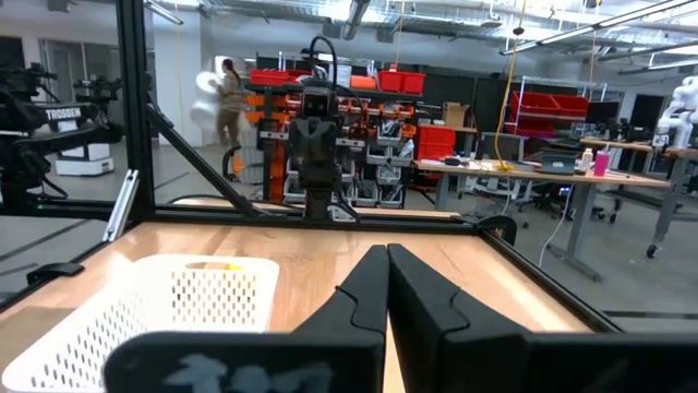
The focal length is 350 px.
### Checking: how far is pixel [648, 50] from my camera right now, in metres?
4.381 m.

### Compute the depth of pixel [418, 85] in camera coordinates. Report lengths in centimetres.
219.2 cm.

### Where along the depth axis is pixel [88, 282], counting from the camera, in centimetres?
47.6 cm.

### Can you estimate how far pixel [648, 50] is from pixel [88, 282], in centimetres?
597.3 cm.

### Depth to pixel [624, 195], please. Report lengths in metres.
3.440 m.

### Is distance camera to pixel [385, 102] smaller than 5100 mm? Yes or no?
Yes.

